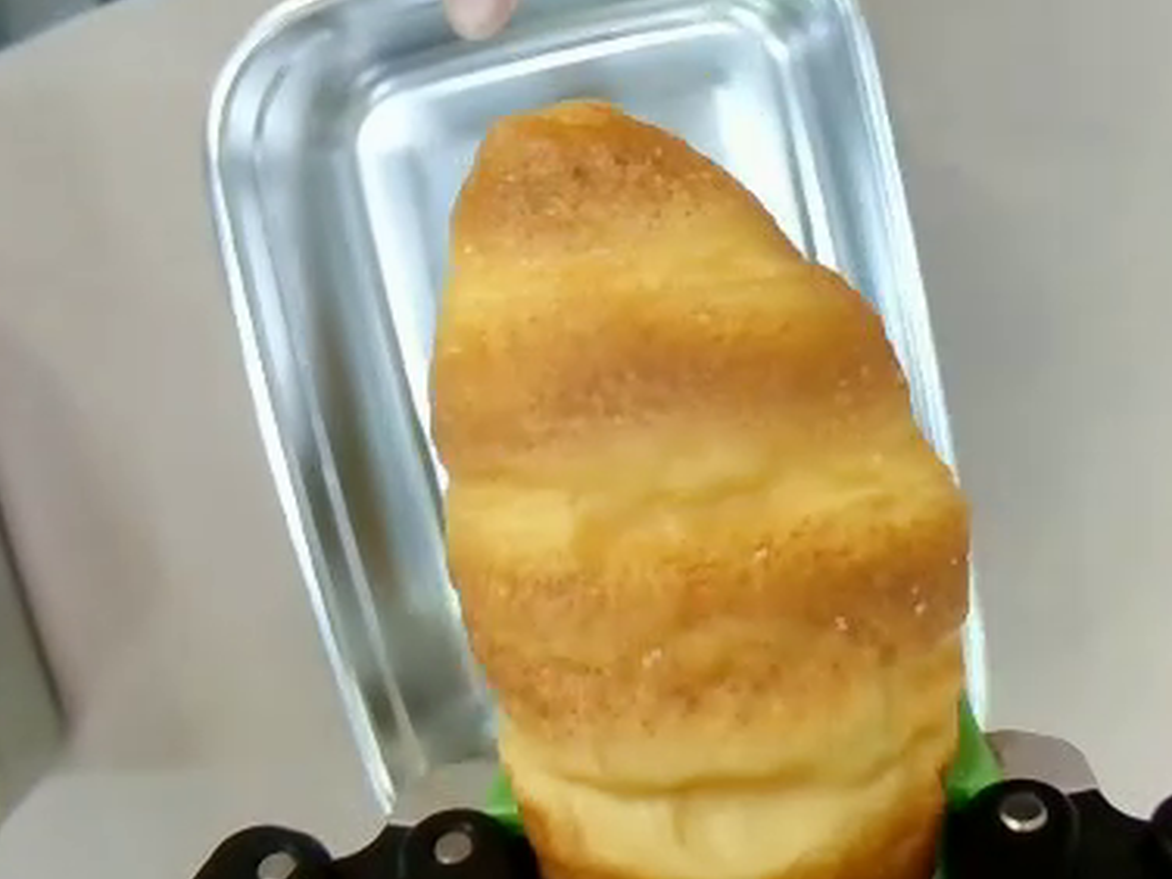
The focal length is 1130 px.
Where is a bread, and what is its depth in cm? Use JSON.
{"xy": [693, 556], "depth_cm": 10.4}
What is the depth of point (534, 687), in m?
0.107
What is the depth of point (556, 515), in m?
0.106
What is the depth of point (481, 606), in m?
0.110
